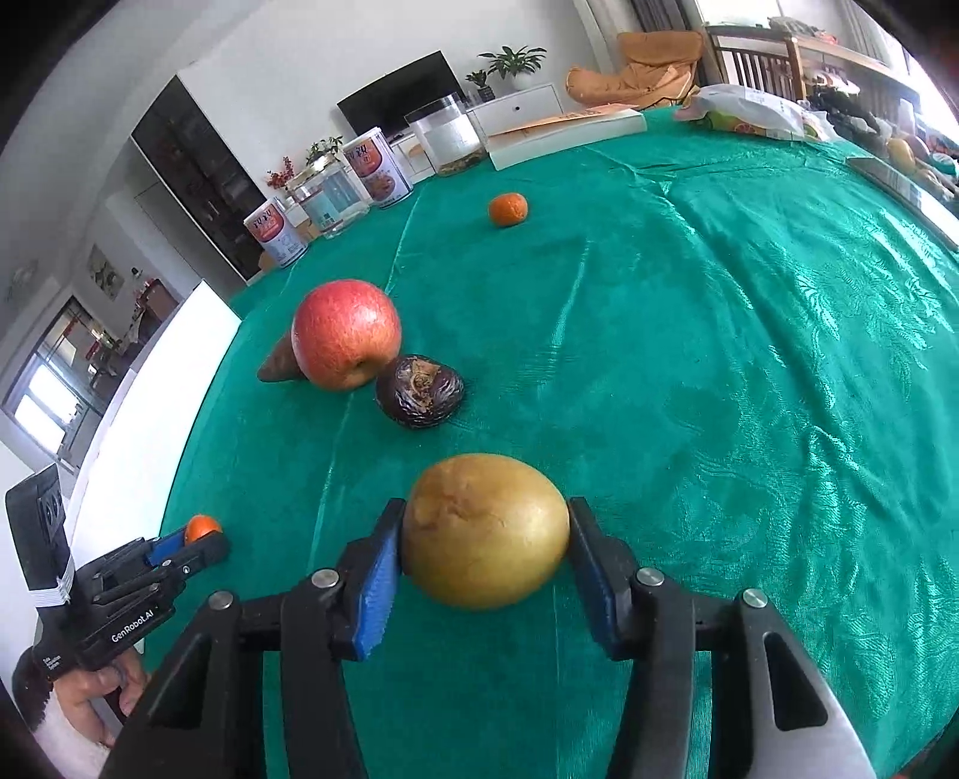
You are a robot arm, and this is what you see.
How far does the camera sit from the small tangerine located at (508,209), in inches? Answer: 10.4 in
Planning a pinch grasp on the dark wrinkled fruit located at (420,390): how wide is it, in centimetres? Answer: 4.2 cm
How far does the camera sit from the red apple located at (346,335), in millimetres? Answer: 181 mm
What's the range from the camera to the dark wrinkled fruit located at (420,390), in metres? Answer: 0.168 m
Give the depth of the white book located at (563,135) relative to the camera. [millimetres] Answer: 348 mm
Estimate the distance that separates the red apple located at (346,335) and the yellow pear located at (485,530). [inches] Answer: 5.3 in
